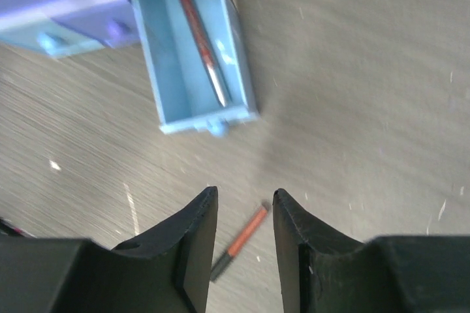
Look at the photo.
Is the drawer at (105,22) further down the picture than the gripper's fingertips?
no
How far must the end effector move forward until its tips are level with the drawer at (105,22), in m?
0.187m
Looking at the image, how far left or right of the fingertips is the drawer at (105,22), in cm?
13.2cm left
